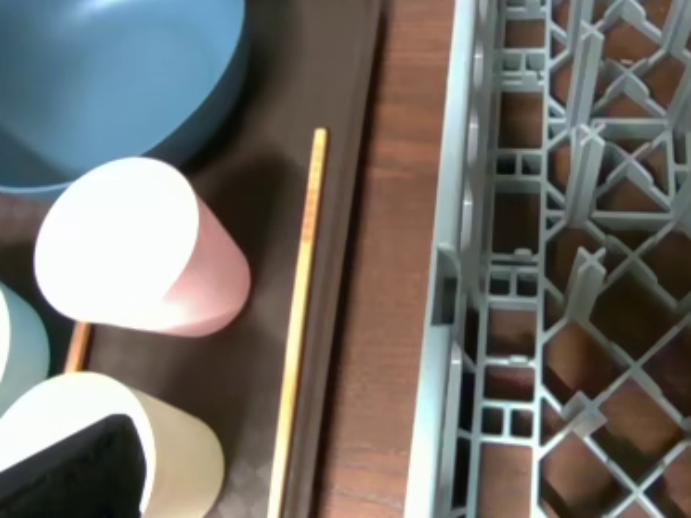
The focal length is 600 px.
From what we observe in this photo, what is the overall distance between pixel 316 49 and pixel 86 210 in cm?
18.3

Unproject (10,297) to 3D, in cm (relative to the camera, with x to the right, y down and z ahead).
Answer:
(-17.3, 2.0, 34.0)

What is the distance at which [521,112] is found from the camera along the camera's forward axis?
1.093ft

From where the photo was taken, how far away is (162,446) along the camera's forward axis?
0.814 ft

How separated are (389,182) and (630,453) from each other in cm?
19.1

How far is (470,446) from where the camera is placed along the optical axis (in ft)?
0.896

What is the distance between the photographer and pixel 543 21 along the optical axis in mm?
346

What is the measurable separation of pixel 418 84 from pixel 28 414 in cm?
26.3

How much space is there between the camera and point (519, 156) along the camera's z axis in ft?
1.034

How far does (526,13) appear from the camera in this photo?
34.8 centimetres

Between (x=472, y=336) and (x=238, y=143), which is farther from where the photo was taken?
(x=238, y=143)

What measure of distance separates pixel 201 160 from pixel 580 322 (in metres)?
0.246

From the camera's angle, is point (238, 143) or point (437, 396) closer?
point (437, 396)

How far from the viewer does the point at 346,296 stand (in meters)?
0.333

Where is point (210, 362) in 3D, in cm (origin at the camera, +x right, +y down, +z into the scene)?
(-7.1, 5.6, 34.0)

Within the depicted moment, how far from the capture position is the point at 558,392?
28.2 centimetres

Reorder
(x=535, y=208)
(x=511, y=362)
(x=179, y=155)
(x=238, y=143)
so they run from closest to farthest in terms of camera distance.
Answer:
(x=511, y=362) → (x=535, y=208) → (x=179, y=155) → (x=238, y=143)

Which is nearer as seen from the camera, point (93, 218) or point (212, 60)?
point (93, 218)

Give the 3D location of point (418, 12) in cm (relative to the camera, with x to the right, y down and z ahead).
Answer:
(4.8, -16.1, 38.5)

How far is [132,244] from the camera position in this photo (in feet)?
0.912

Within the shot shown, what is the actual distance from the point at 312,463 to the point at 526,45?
0.262 metres

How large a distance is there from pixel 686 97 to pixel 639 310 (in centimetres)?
10.6

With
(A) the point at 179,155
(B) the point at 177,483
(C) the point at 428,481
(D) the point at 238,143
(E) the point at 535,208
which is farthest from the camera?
(D) the point at 238,143
